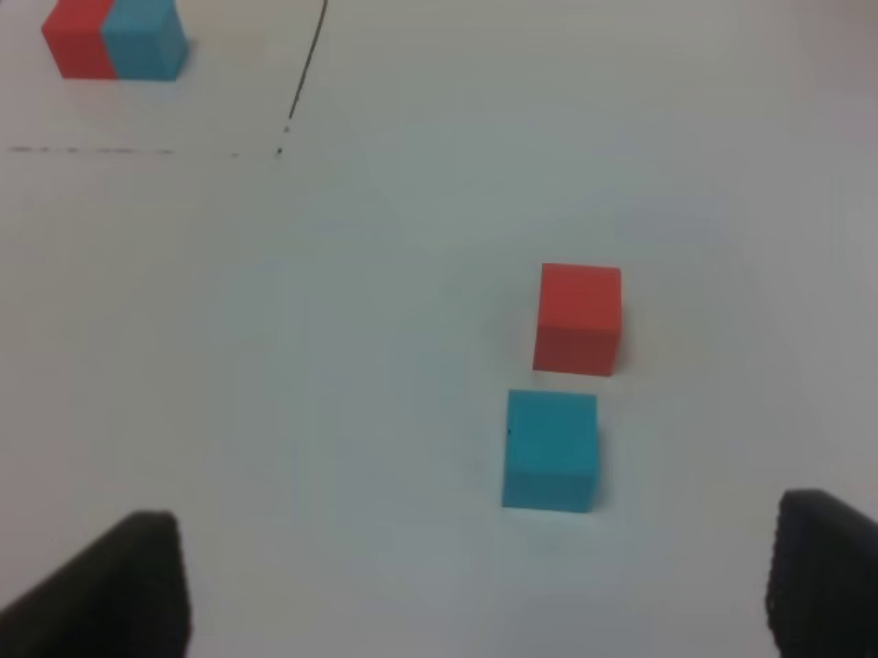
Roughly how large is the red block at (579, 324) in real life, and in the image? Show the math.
True size ≈ 5.3 cm
Edges: (575, 373), (584, 266)
Size in pixels = √((584 − 575)² + (373 − 266)²) = 107 px
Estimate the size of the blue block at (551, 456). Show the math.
True size ≈ 5.0 cm
Edges: (549, 509), (555, 394)
Size in pixels = √((555 − 549)² + (509 − 394)²) = 115 px
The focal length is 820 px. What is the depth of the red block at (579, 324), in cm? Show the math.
Depth = focal length × true size / size in pixels = 820 × 5.3 / 107 = 40.6 cm
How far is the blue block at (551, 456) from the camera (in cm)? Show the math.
Depth = focal length × true size / size in pixels = 820 × 5.0 / 115 = 35.7 cm
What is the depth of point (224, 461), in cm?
38.6
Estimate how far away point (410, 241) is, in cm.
47.7
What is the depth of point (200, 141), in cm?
54.0
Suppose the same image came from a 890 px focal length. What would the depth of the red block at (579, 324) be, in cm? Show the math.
Depth = focal length × true size / size in pixels = 890 × 5.3 / 107 = 44.1 cm
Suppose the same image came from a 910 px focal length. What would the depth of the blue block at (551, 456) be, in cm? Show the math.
Depth = focal length × true size / size in pixels = 910 × 5.0 / 115 = 39.6 cm
